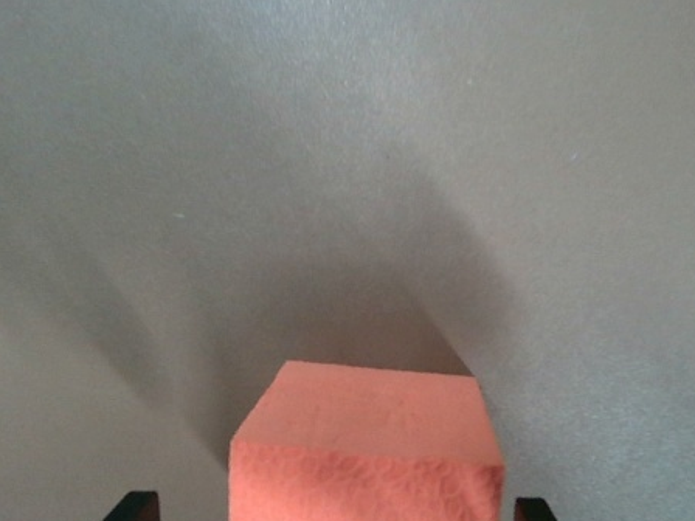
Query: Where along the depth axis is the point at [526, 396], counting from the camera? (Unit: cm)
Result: 18.3
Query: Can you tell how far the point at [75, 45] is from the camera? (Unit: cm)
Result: 18.6
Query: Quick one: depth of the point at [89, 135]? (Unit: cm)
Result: 18.9
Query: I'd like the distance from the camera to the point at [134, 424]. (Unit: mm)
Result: 201
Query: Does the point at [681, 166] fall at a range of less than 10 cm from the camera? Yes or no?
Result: no
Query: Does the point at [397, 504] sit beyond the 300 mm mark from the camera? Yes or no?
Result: no
